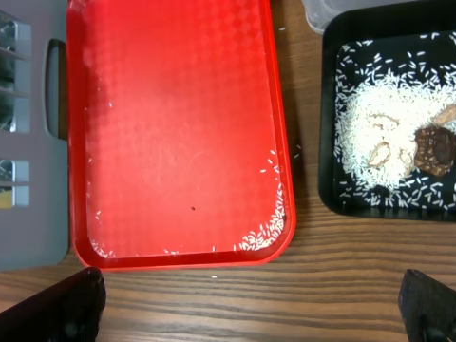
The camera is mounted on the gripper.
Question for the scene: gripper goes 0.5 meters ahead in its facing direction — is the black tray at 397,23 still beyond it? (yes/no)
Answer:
no
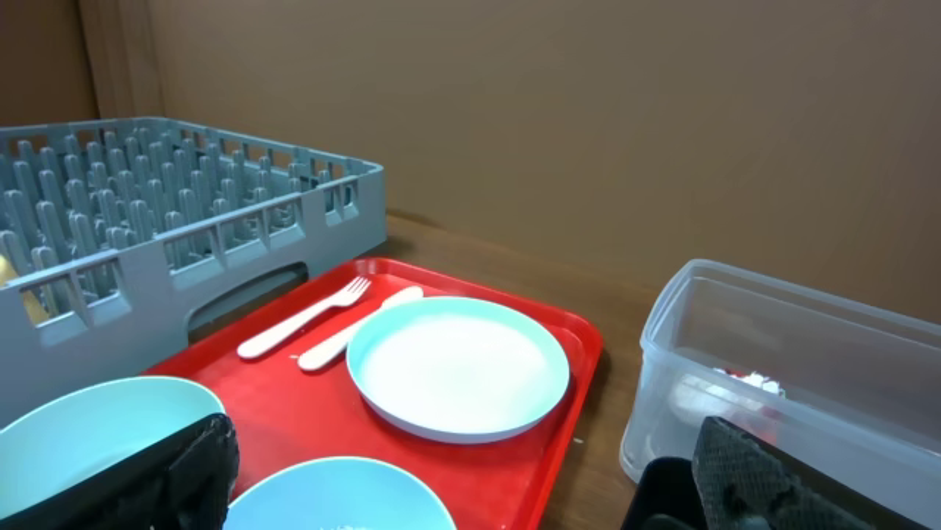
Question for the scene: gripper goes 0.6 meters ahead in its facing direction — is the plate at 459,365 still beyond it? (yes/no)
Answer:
no
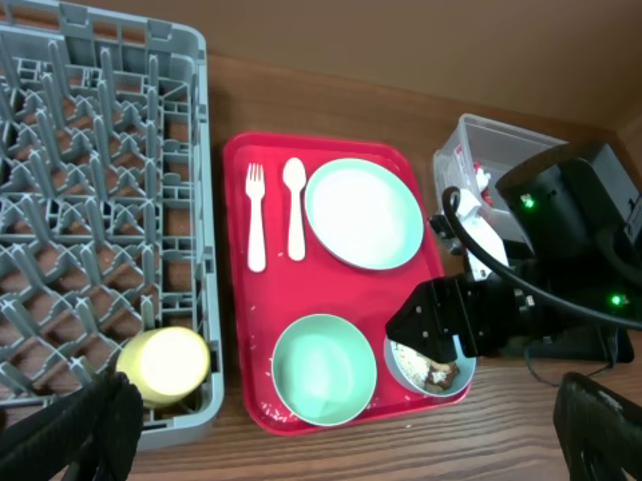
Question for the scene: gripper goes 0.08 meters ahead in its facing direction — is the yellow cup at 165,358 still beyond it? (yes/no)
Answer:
yes
